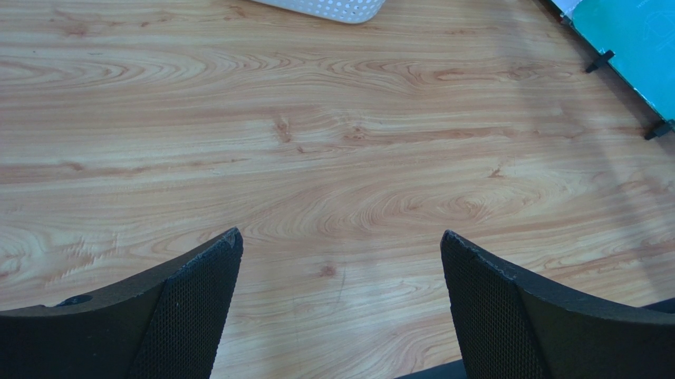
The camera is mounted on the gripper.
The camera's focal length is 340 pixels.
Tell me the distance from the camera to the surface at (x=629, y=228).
About 48.1 cm from the camera.
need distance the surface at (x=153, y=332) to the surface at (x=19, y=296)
My estimate is 31.8 cm.
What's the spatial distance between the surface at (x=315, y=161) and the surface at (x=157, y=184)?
approx 16.7 cm
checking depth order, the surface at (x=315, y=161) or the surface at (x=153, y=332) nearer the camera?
The surface at (x=153, y=332) is nearer the lens.
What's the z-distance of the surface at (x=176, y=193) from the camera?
I'd say 35.0 cm.
